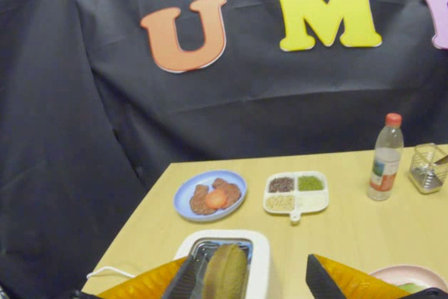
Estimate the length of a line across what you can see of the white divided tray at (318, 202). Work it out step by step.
Physical span ≈ 16.1 cm
Opposite edges: (263, 199), (328, 194)
Span in pixels = √((328 − 263)² + (199 − 194)²) = 65 px
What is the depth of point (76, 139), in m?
0.622
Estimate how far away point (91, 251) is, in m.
0.626
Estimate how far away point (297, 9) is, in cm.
60.4
